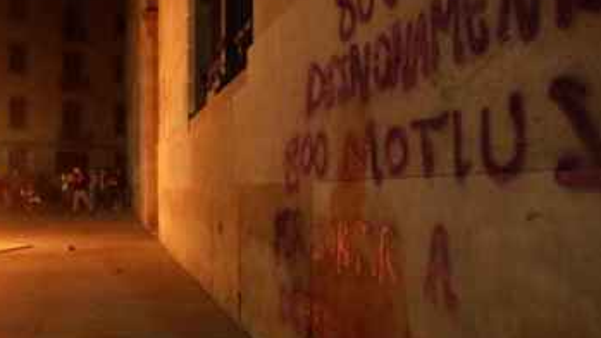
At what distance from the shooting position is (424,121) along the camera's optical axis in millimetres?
2360

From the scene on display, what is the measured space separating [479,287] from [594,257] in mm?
499

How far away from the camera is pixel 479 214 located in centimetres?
202

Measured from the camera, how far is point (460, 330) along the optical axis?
210cm

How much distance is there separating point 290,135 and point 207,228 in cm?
314

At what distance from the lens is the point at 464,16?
214cm

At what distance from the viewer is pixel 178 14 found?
9.36 meters

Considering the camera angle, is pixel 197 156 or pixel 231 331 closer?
pixel 231 331

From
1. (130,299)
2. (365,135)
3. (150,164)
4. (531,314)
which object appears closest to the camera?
(531,314)

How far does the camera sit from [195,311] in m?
5.78

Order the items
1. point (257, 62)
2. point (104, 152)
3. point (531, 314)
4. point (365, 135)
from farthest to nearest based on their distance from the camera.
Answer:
point (104, 152), point (257, 62), point (365, 135), point (531, 314)

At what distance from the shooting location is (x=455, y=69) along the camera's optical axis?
7.16 ft

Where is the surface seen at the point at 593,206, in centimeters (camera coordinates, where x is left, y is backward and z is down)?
(-74, -158, 10)

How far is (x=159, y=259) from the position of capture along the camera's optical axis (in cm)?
955

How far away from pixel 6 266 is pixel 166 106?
169 inches

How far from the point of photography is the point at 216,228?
623 centimetres

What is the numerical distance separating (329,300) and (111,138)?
37636 millimetres

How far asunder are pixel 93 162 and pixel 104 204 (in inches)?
505

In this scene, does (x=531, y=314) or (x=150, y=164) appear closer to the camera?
(x=531, y=314)

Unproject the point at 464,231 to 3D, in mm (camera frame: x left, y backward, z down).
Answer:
(-561, -2094, 223)

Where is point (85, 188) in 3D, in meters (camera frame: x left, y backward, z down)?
(9.87, -25.40, 0.89)

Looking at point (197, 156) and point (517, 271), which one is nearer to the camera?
point (517, 271)

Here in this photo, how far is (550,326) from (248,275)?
135 inches
